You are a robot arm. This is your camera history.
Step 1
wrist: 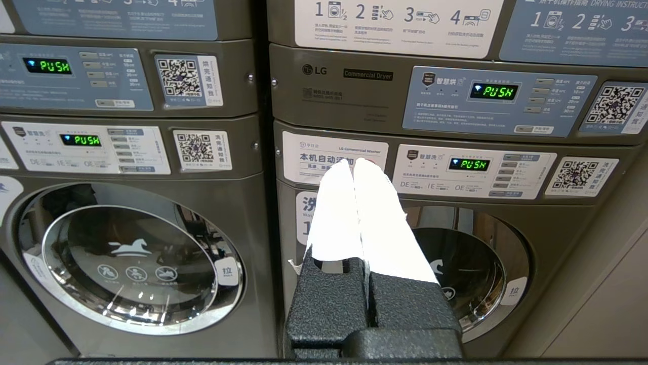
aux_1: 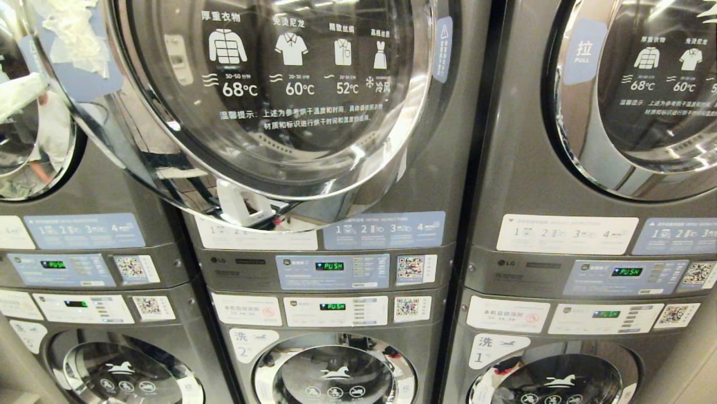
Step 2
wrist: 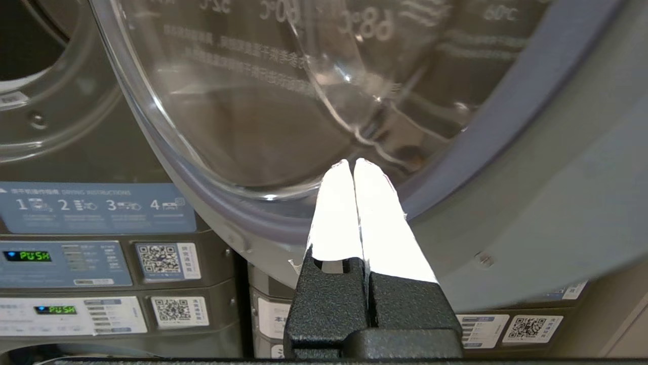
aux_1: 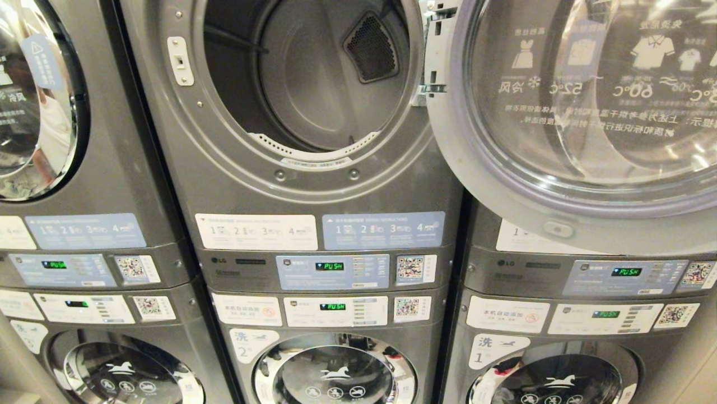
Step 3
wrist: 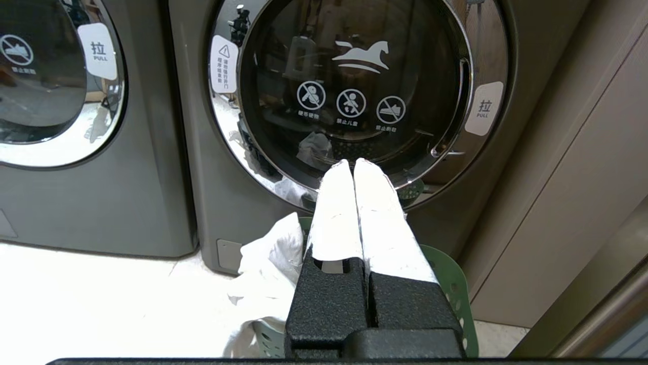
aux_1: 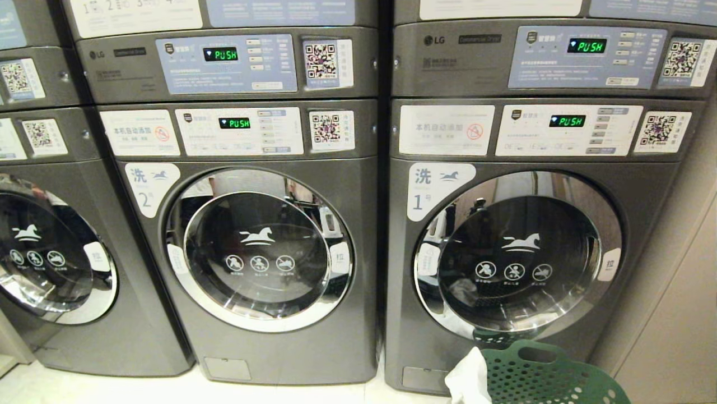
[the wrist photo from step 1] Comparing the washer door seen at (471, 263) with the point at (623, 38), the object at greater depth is the washer door seen at (471, 263).
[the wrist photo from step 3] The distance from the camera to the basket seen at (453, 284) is 0.678 metres.
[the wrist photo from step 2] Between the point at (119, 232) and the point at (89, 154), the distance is 0.141 metres.
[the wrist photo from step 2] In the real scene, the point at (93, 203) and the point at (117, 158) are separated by 0.092 metres, point to point.
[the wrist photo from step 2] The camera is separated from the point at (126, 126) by 0.460 metres.
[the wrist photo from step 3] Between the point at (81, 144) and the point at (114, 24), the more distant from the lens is the point at (81, 144).
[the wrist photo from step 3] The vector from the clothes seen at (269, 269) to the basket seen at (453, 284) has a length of 0.376 metres.
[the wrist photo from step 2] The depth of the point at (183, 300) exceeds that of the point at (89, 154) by 0.170 metres.
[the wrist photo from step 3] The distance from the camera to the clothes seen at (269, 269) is 0.593 metres.
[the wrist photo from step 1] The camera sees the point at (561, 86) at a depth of 0.512 metres.
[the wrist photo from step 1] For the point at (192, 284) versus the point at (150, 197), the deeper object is the point at (192, 284).
